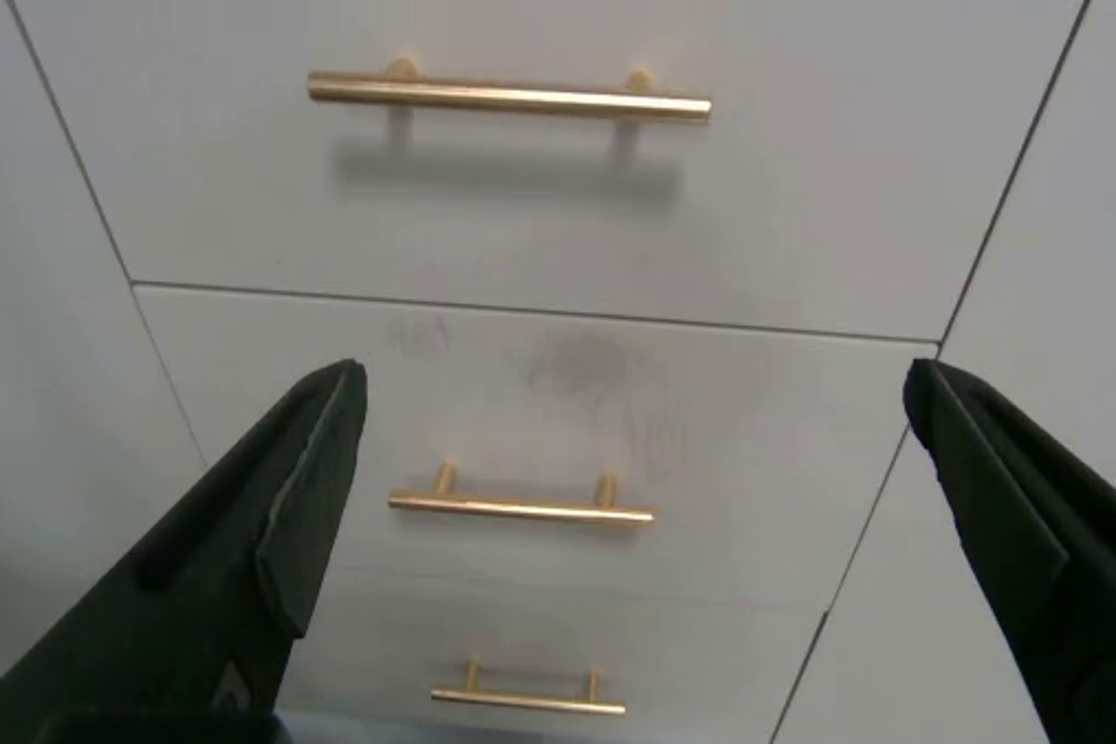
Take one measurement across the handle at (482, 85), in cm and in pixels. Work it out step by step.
Real span ≈ 14.2 cm
Endpoints: (309, 75), (708, 100)
Span in the image = sqrt((708 - 309)^2 + (100 - 75)^2) = 400 px
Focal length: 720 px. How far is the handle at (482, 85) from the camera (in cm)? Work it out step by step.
Depth = focal length * real span / span in the image = 720 * 14.2 / 400 = 25.6 cm
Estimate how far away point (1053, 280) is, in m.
0.32
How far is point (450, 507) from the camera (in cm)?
42.1
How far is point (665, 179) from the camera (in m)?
0.30
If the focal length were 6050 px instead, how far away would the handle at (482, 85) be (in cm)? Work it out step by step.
Depth = focal length * real span / span in the image = 6050 * 14.2 / 400 = 214.8 cm
